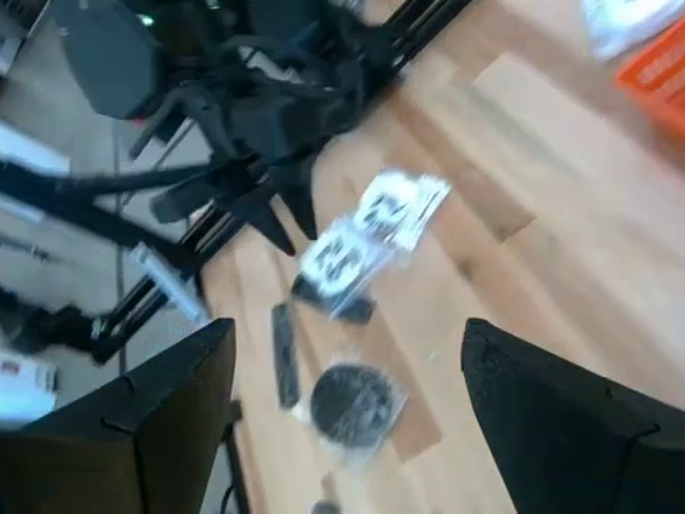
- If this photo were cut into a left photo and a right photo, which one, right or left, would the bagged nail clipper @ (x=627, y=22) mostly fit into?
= right
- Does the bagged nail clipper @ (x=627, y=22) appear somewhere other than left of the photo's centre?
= yes
